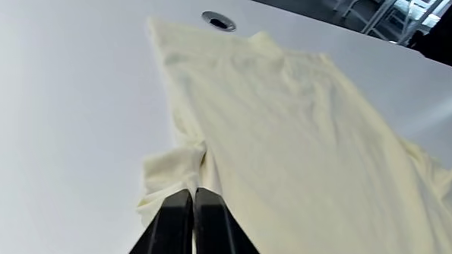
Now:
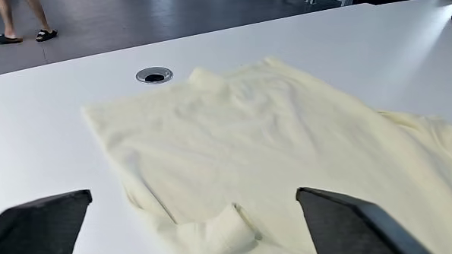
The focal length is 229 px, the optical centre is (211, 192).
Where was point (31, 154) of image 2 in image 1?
[94, 38]
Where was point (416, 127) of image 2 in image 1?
[418, 161]
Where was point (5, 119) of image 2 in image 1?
out of view
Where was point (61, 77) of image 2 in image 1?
out of view
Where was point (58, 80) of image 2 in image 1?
out of view
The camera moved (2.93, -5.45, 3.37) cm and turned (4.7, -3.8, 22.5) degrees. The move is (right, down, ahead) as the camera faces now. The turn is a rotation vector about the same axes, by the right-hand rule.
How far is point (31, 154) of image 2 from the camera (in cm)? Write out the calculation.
Same point in image 1: (94, 38)
Lens distortion: small
With the camera's turn undone = (94, 38) rotated by (-4.7, 3.8, -22.5) degrees = (74, 117)
Disparity in x = 74 - 31 = 43 px
Pixels from centre = 74 - 211 = -137 px
Depth = (focal length * move right - pixels from centre * move ahead) / disparity = (229 * 2.93 - (-137) * 3.37) / 43 = (670.97 - (-461.69)) / 43 = 1132.66 / 43 = 26.3 cm
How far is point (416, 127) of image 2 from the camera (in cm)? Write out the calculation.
Same point in image 1: (418, 161)
Lens distortion: small
With the camera's turn undone = (418, 161) rotated by (-4.7, 3.8, -22.5) degrees = (416, 96)
Disparity in y = 96 - 127 = -31 px
Pixels from centre = 96 - 192 = -96 px
Depth = (focal length * move down - pixels from centre * move ahead) / disparity = (229 * (-5.45) - (-96) * 3.37) / (-31) = (-1248.05 - (-323.52)) / (-31) = -924.53 / (-31) = 29.8 cm
